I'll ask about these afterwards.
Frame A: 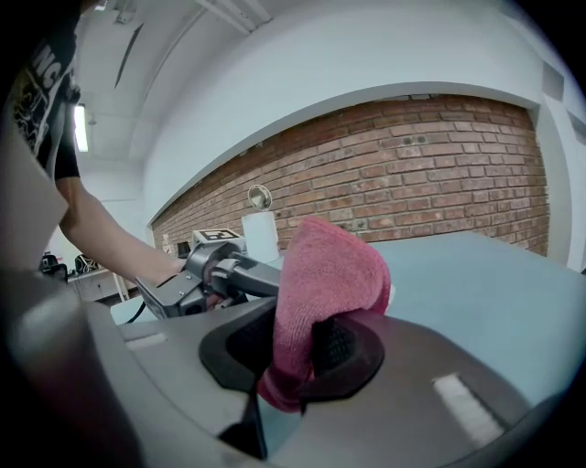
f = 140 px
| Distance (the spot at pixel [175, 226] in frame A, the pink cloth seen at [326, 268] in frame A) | 86.2 inches |
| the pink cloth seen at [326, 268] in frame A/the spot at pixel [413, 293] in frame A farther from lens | the spot at pixel [413, 293] in frame A |
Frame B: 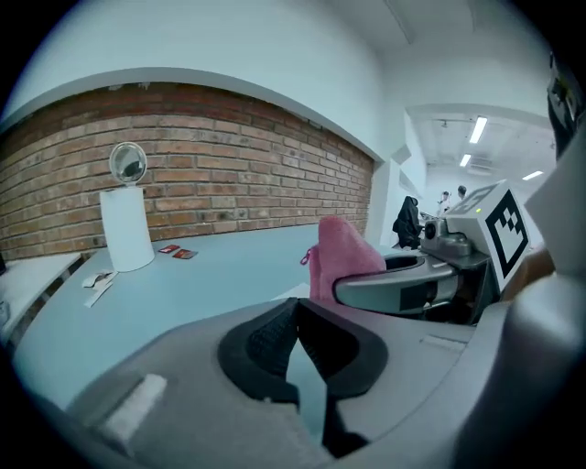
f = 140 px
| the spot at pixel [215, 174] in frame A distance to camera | 40.3 inches |
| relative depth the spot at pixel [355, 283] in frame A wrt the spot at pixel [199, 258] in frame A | -2.4 inches |
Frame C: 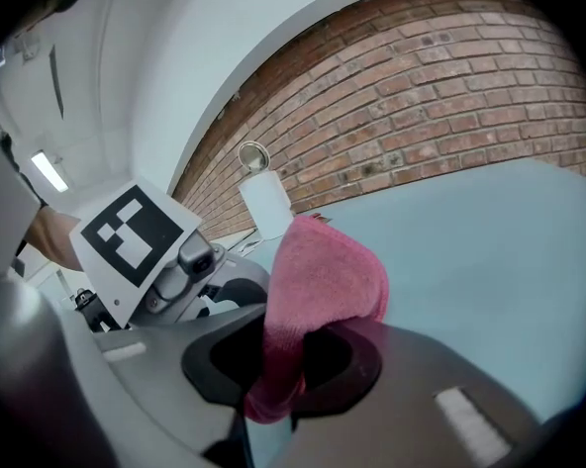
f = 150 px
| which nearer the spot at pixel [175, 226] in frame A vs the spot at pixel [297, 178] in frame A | the spot at pixel [297, 178] in frame A |
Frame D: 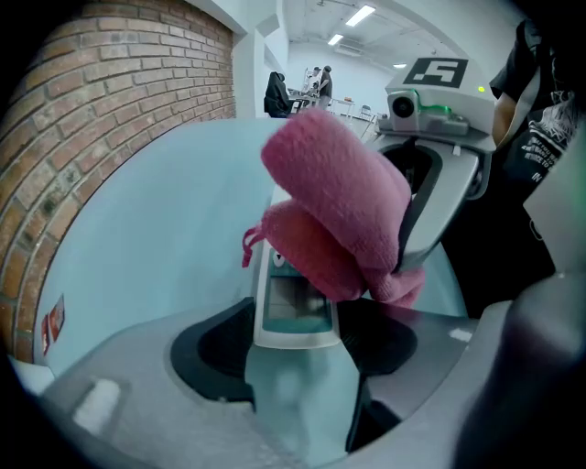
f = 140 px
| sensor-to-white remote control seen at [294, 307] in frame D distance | 2.5 inches |
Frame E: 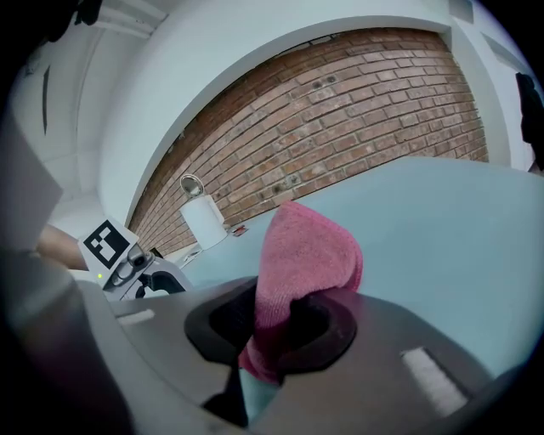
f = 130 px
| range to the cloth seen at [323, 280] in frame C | 3.4 inches |
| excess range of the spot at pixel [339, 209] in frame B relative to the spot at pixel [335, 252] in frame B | 38.4 inches |
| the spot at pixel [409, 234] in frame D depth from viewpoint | 2.5 inches |
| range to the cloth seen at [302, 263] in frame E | 3.3 inches |
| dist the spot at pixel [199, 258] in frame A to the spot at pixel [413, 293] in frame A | 13.3 inches |
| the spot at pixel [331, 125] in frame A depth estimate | 23.3 inches |
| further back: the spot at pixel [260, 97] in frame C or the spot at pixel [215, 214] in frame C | the spot at pixel [215, 214] in frame C |
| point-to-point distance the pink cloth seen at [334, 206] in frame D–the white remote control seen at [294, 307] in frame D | 2.1 inches |
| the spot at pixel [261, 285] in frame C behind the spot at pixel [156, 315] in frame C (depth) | 2.8 inches |
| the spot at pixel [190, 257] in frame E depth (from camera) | 20.2 inches |
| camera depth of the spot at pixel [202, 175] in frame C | 38.6 inches |
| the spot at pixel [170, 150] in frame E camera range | 27.9 inches |
